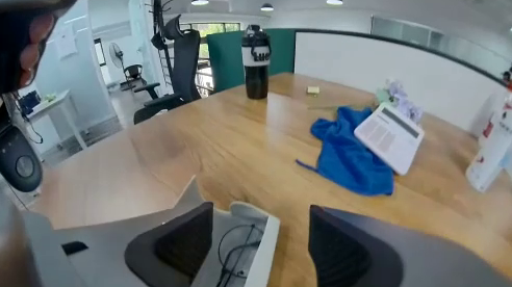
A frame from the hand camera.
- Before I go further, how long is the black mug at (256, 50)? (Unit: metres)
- 0.217 metres
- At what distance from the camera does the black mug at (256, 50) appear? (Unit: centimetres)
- 39.9 centimetres
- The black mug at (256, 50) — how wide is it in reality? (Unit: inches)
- 3.0 inches
